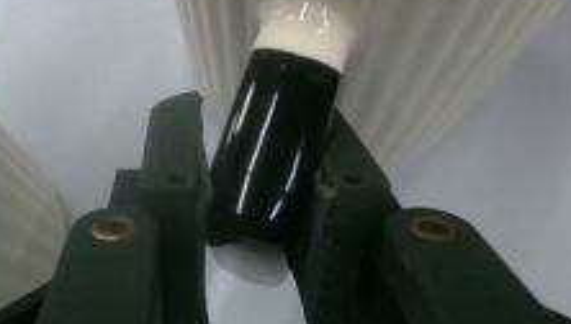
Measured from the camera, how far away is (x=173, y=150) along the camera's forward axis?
0.08m

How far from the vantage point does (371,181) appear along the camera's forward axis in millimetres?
78

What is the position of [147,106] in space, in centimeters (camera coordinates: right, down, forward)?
(-4.3, -1.7, 16.8)

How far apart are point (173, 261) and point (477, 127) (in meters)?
0.12

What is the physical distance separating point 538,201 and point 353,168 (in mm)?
103

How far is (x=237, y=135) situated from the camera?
7.4cm

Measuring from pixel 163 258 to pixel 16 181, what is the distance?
58 mm

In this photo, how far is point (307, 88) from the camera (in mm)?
74

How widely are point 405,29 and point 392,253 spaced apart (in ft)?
0.12

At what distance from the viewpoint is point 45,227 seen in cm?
12.6

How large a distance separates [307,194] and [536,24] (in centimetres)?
5.8

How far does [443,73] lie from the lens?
108mm

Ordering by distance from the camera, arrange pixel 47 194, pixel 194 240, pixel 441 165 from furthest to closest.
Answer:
pixel 441 165, pixel 47 194, pixel 194 240

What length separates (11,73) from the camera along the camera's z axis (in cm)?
16.9

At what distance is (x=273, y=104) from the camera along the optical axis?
7.3 centimetres

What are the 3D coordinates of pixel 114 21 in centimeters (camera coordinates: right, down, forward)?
(-5.7, -4.7, 17.8)

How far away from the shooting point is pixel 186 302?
0.08 meters

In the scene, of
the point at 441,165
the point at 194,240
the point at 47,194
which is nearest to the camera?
the point at 194,240

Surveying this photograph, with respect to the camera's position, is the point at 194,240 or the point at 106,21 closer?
the point at 194,240

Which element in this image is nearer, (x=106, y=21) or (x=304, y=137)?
(x=304, y=137)

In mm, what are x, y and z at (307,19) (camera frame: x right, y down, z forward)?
(3, -19, 73)

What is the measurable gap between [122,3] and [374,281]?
14.0cm

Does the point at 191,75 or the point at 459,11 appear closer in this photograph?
the point at 459,11
